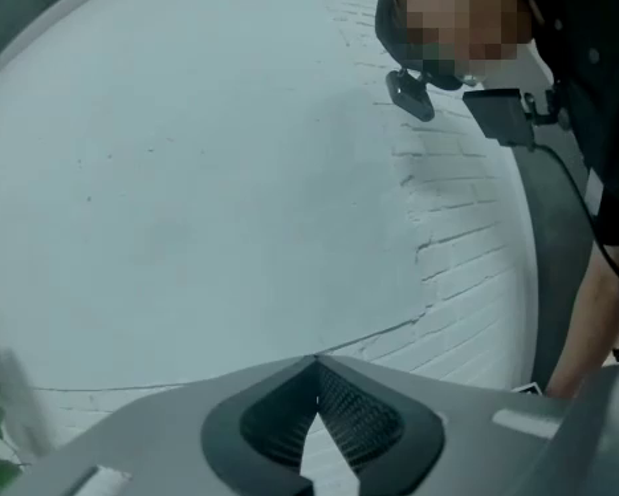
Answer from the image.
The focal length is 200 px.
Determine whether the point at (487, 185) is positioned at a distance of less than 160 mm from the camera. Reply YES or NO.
NO

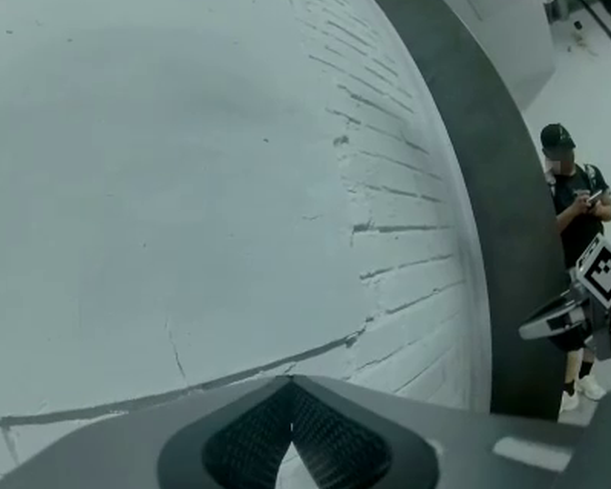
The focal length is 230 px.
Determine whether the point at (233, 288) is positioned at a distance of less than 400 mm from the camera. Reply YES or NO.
YES

